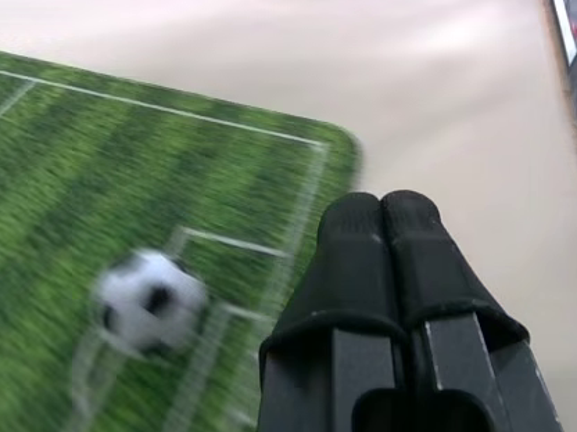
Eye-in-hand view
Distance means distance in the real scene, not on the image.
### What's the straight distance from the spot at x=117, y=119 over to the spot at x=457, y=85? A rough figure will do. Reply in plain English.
A string stretched from the spot at x=117, y=119 to the spot at x=457, y=85 would measure 125 millimeters.

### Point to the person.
No person in view, so I can't say.

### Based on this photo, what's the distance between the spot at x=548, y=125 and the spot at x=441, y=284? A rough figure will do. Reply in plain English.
Measured point to point, the spot at x=548, y=125 and the spot at x=441, y=284 are 151 millimeters apart.

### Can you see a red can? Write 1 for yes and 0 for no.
0

